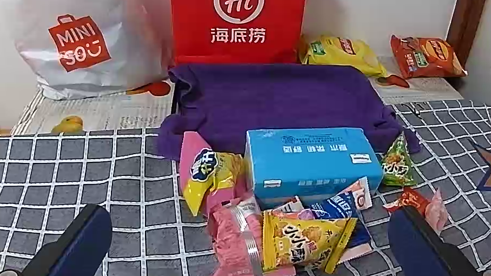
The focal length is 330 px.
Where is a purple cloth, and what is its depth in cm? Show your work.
Position in the image: (225, 101)
Edge pixels: (177, 112), (384, 104)
Size in pixels = √((384 − 177)² + (112 − 104)²) = 207 px
Physical size ≈ 33.2 cm
Depth = focal length × physical size ÷ size in pixels = 330 × 33.2 ÷ 207 = 52.9 cm
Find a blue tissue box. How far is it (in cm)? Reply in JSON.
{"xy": [309, 165], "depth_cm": 36.6}
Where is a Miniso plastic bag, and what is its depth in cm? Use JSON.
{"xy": [78, 20], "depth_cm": 45.7}
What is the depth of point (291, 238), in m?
0.285
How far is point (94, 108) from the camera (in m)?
0.523
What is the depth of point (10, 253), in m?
0.280
